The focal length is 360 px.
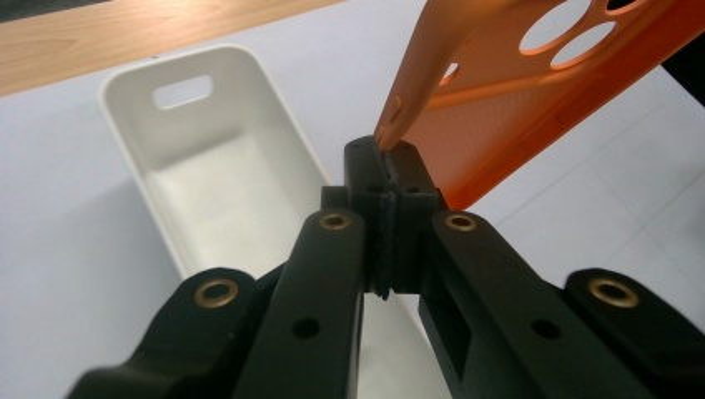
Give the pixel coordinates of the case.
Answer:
(531,92)

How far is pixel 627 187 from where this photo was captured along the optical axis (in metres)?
0.403

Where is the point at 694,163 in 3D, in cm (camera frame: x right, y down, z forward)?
(42.3, -4.5, 44.4)

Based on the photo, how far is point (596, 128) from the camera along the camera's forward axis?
1.396ft

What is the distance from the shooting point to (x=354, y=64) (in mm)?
374

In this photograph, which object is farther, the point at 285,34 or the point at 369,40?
the point at 369,40

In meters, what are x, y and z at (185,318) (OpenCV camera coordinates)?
(-0.027, 0.019, 0.058)

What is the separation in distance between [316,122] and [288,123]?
2.38 inches

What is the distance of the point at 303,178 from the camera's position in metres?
0.311

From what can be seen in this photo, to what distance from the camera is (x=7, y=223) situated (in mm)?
249

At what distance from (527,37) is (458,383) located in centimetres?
50.2

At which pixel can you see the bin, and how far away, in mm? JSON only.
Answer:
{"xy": [208, 175], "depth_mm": 293}

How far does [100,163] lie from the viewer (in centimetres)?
27.8

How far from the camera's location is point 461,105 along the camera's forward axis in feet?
0.392

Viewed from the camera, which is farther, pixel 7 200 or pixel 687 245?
pixel 687 245

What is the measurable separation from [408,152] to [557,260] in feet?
0.998

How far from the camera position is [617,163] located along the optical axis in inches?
16.25

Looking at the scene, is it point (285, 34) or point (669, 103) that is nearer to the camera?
point (285, 34)

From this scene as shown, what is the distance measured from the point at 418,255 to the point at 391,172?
0.080ft
